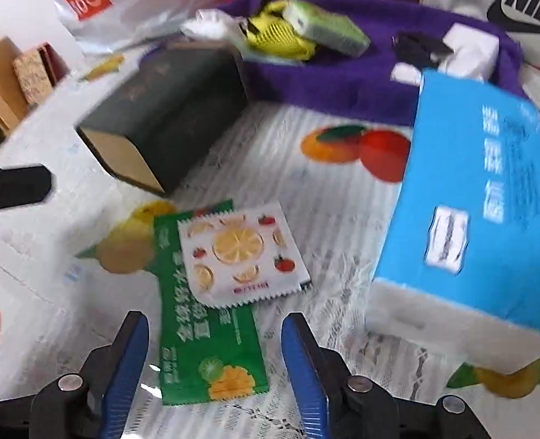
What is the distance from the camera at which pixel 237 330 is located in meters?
0.161

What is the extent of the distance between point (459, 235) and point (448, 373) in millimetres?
72

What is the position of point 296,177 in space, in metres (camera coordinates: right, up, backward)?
(0.019, 0.029, -0.224)

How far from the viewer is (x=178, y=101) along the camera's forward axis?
206 mm

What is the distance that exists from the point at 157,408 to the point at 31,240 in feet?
0.629

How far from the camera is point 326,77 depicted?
23.1cm

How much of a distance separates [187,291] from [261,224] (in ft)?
0.196

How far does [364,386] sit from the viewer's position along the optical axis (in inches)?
3.01

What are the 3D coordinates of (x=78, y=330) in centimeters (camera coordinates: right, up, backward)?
(-12.0, -7.1, -17.6)

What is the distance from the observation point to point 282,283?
17.7cm

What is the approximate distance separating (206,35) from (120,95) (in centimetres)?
10.1

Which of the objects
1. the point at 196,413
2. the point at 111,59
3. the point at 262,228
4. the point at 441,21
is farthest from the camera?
the point at 111,59

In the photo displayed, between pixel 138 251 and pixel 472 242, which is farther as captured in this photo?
pixel 138 251

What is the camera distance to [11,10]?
0.541 m

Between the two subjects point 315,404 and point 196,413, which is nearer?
point 315,404

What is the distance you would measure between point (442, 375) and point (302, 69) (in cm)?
22.4

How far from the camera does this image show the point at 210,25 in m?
0.257

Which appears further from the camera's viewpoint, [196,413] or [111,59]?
[111,59]

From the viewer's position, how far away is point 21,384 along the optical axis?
15.5 centimetres

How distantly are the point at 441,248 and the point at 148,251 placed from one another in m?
0.172

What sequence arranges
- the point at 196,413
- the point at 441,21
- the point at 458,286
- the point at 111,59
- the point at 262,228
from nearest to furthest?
the point at 458,286 < the point at 196,413 < the point at 262,228 < the point at 441,21 < the point at 111,59

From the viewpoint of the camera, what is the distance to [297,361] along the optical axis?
0.098 m

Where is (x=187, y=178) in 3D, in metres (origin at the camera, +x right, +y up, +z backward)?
(-0.061, 0.031, -0.240)
